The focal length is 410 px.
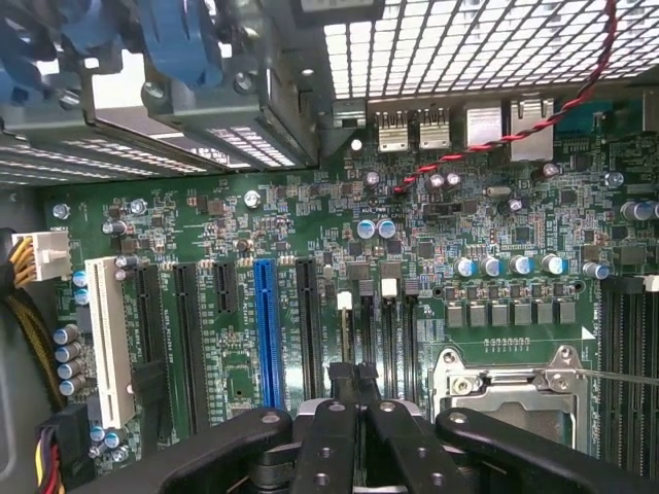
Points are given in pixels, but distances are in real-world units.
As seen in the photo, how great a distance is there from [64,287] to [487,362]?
0.223 m

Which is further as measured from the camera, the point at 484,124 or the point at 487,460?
the point at 484,124

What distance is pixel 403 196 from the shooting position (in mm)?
194

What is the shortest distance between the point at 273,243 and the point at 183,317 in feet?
0.190

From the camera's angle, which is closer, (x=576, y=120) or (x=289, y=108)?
(x=289, y=108)

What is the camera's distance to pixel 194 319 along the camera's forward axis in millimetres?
207

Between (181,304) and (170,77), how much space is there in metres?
0.134

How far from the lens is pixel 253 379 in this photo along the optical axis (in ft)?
0.692

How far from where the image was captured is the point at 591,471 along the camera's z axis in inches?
3.12

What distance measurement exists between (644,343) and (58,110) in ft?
0.816

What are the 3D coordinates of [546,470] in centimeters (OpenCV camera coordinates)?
(4.4, 4.5, 8.2)

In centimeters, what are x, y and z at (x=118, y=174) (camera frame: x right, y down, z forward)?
(-9.6, -3.6, 18.4)

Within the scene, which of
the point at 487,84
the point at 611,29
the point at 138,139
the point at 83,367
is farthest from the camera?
the point at 83,367

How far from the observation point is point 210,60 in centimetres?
8.1

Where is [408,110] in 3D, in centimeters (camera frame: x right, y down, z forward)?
(3.4, -6.0, 17.2)

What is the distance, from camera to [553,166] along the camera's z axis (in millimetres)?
178

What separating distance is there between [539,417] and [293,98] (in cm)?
18.8

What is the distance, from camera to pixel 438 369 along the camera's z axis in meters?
0.202

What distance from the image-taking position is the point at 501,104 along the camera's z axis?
0.543 feet

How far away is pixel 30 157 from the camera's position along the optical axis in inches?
5.11

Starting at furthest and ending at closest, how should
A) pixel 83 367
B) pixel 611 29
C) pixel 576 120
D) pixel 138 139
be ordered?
pixel 83 367 > pixel 576 120 > pixel 138 139 > pixel 611 29

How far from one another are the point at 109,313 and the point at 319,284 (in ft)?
0.345
